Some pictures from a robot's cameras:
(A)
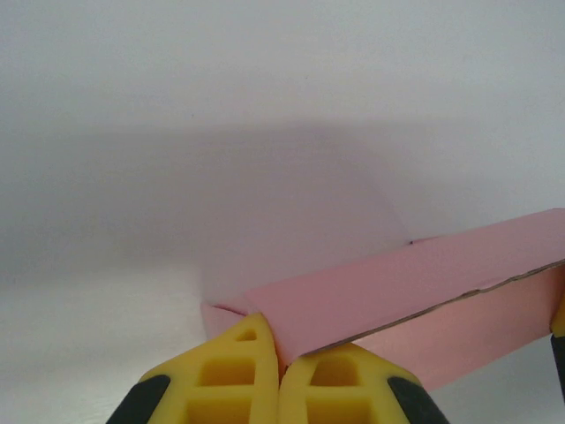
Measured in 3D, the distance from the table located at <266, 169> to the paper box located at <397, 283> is 12.3cm.
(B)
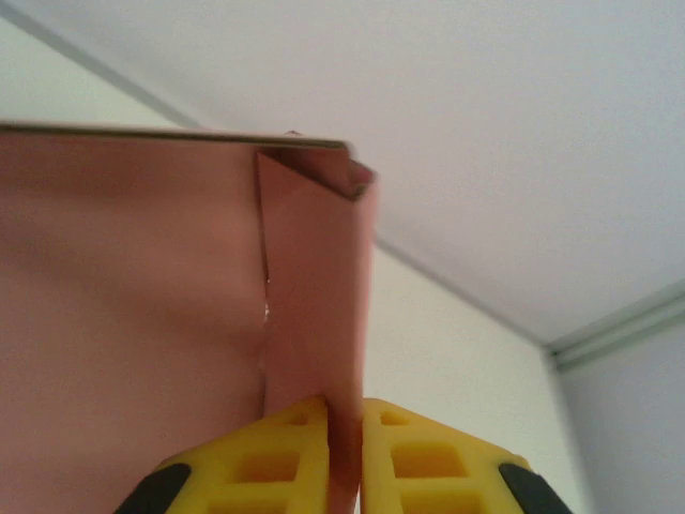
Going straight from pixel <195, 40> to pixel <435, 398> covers 38.9cm.
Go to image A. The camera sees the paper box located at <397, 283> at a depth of 10.5cm.
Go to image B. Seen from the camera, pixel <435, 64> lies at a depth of 36.1cm.
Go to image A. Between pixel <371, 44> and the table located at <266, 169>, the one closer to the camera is the table located at <266, 169>.
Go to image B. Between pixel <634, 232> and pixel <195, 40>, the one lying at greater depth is pixel <634, 232>.
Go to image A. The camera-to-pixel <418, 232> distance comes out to 24.4cm.
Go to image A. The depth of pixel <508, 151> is 28.7cm.
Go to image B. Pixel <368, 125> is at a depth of 41.0cm.
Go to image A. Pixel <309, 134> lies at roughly 22.2cm from the camera.
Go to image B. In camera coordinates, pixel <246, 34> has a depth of 36.2cm.
